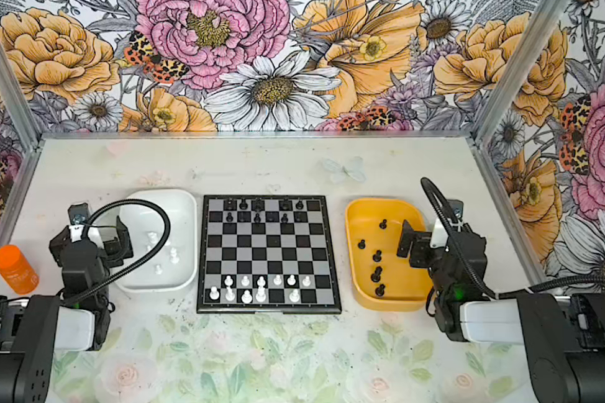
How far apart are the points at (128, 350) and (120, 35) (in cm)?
67.6
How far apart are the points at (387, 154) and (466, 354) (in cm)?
53.2
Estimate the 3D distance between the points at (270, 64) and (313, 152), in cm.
25.5
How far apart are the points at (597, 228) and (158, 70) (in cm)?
97.1
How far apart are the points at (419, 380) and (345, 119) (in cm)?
67.2
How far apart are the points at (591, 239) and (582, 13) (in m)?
0.44
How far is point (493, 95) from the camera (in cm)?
119.6
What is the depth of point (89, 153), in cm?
121.8
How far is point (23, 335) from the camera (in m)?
0.49
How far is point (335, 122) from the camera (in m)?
1.27
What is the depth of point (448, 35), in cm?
107.1
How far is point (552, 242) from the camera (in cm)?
101.5
